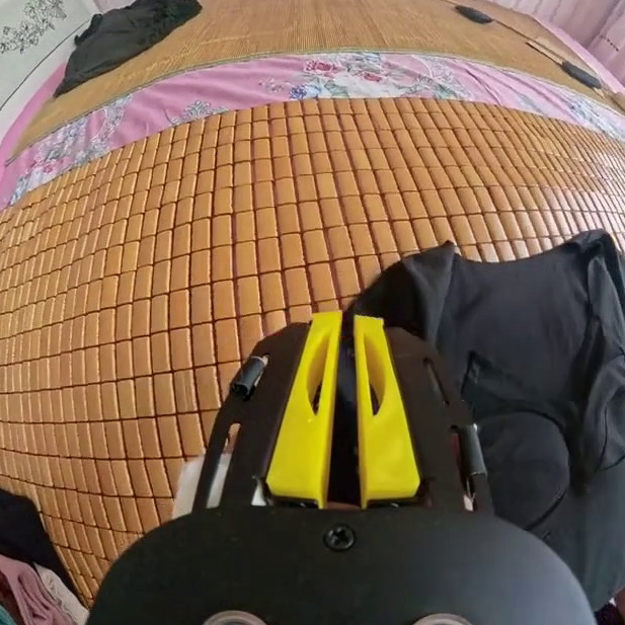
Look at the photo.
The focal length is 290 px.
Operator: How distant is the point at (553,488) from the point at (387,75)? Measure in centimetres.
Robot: 55.7 centimetres
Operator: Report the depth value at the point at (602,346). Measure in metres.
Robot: 0.197 metres
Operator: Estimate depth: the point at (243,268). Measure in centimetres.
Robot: 24.4 centimetres
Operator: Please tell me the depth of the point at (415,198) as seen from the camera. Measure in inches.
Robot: 10.3 inches
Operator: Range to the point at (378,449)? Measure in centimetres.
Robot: 6.7 centimetres
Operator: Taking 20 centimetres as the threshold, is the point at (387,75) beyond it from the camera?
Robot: Yes
